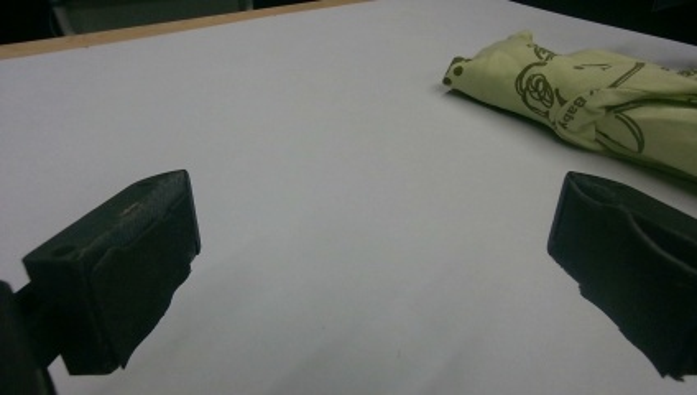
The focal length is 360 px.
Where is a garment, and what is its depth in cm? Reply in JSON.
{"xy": [600, 99], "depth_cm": 21.6}
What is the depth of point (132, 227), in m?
0.065
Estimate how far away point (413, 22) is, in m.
0.447
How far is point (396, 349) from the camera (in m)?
0.129
